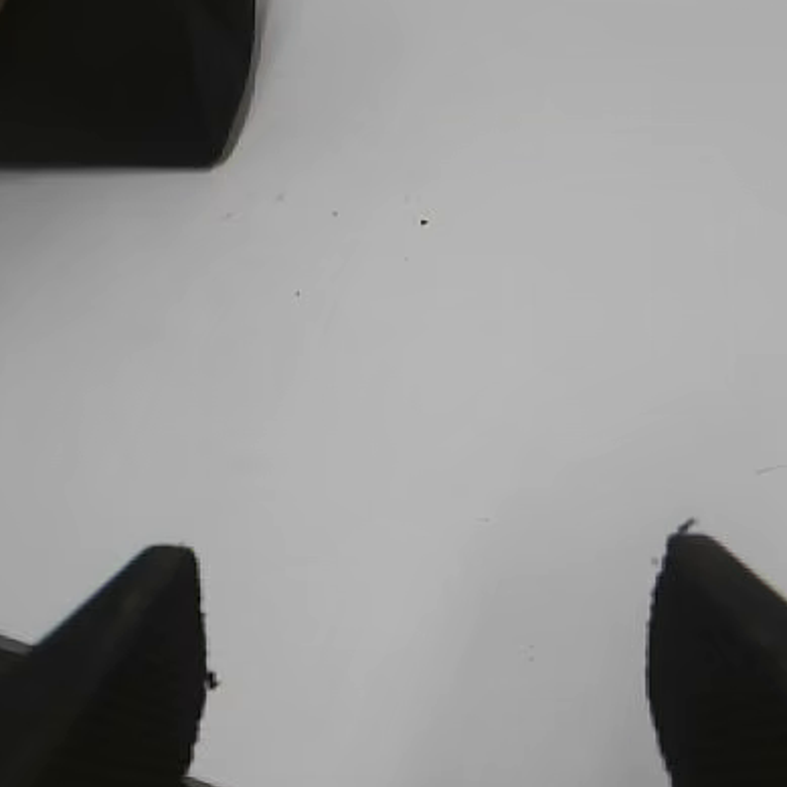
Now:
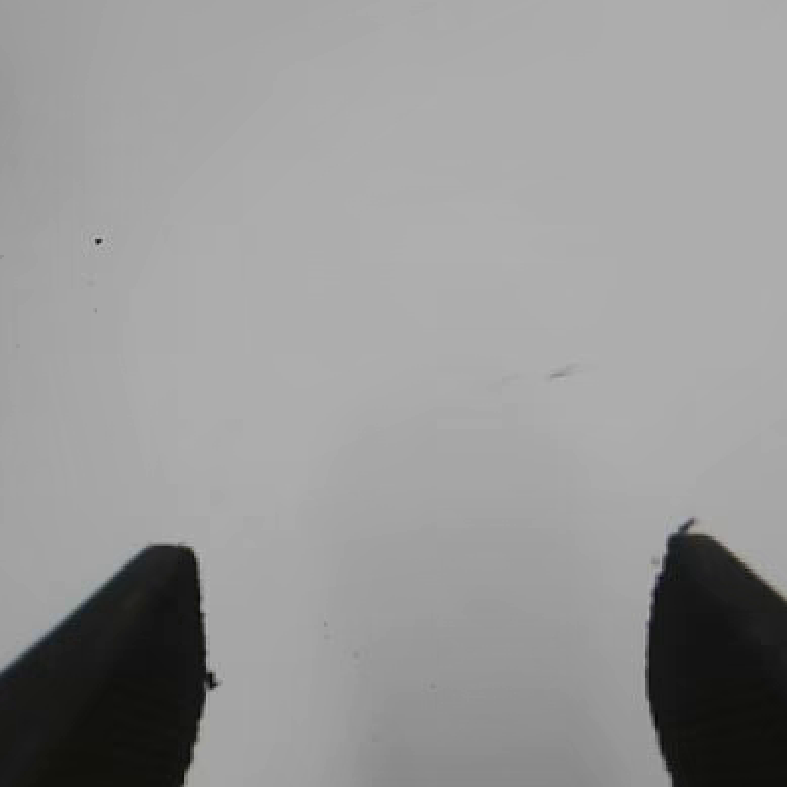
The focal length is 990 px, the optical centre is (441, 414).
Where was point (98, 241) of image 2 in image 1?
[422, 222]
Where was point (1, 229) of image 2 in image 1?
[342, 188]
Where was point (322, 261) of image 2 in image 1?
[622, 296]
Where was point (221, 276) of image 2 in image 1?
[523, 284]
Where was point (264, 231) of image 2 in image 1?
[575, 252]
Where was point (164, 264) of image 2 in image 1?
[475, 258]
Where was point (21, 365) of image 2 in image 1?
[324, 315]
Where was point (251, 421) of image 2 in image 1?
[511, 429]
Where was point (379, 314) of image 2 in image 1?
[663, 363]
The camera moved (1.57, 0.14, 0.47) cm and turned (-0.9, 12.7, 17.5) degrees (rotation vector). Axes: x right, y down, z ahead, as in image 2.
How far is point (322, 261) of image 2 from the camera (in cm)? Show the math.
Match in image 1: (622, 296)
Lens distortion: small
With the camera's turn undone = (622, 296) rotated by (0.9, -12.7, -17.5) degrees = (358, 266)
Shift in x = 358 − 322 = 36 px
Pixels from centre = 358 − 441 = -83 px
Depth = (focal length × move right − pixels from centre × move ahead) / shift = (990 × 1.57 − (-83) × 0.47) / 36 = (1554.3 − (-39.01)) / 36 = 1593.31 / 36 = 44.3 cm
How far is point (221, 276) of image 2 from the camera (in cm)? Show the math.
Match in image 1: (523, 284)
Lens distortion: small
With the camera's turn undone = (523, 284) rotated by (0.9, -12.7, -17.5) degrees = (260, 282)
Shift in x = 260 − 221 = 39 px
Pixels from centre = 260 − 441 = -181 px
Depth = (focal length × move right − pixels from centre × move ahead) / shift = (990 × 1.57 − (-181) × 0.47) / 39 = (1554.3 − (-85.07)) / 39 = 1639.37 / 39 = 42.0 cm
